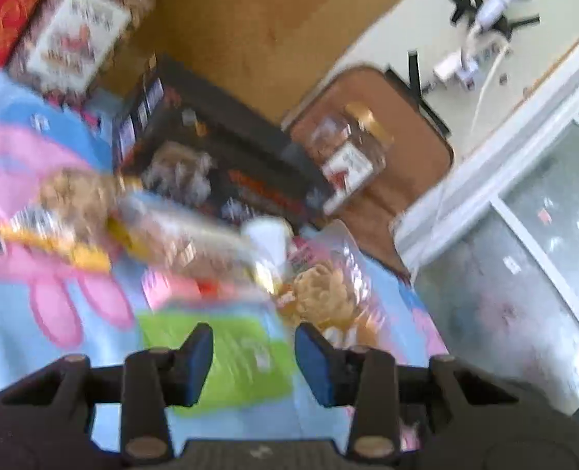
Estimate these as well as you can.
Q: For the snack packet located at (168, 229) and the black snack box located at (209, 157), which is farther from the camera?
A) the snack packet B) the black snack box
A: B) the black snack box
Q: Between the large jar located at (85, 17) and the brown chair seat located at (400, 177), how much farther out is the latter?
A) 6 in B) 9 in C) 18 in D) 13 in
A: C) 18 in
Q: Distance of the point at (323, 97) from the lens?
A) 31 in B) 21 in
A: B) 21 in
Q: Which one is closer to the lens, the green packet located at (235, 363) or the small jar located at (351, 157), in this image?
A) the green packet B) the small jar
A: A) the green packet
